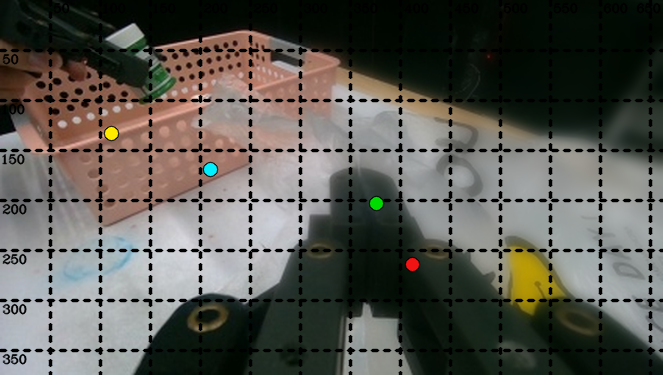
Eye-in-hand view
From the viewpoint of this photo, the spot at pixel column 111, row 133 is 257 millimetres away.
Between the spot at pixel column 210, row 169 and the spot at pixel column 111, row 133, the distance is 93 millimetres.
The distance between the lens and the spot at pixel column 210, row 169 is 333 millimetres.
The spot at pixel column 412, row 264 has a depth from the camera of 68 millimetres.
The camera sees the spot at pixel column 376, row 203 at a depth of 88 millimetres.
